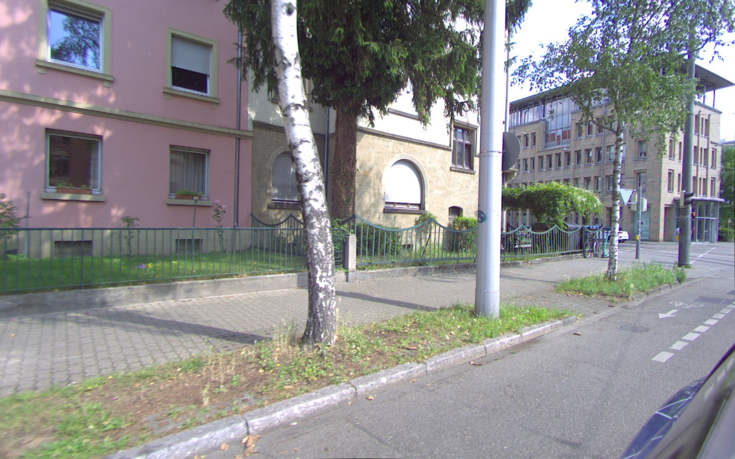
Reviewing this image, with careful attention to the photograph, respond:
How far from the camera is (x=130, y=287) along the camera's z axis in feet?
19.4

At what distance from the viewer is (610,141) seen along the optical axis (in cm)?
4280

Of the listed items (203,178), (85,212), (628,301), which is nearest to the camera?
(628,301)

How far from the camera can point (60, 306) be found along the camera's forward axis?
5193 millimetres

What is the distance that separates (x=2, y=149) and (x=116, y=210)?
2.68m

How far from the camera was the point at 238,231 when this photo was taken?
22.3 ft

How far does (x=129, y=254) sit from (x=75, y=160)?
19.4ft

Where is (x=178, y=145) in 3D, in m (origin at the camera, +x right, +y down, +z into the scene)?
(-5.61, -2.33, 11.56)

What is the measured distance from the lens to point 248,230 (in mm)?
6862

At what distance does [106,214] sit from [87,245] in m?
0.94

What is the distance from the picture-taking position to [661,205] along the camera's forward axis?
38.3 meters

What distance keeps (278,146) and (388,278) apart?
7.08 m

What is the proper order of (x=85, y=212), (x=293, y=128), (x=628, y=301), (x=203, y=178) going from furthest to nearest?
1. (x=203, y=178)
2. (x=85, y=212)
3. (x=628, y=301)
4. (x=293, y=128)

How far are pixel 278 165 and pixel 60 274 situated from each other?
27.0 ft

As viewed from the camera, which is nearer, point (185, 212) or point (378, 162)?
point (185, 212)

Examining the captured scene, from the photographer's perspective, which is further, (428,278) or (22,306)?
(428,278)

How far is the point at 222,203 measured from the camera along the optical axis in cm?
1241

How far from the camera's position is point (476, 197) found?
698 inches

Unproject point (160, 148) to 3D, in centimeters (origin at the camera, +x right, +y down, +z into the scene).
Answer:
(-599, -218, 1128)

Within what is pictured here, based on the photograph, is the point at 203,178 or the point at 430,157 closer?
the point at 203,178

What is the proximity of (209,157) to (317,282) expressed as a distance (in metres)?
6.84

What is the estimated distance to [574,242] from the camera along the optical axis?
15.8 m

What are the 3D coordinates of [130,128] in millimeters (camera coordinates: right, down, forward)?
(-6581, -2637, 10784)
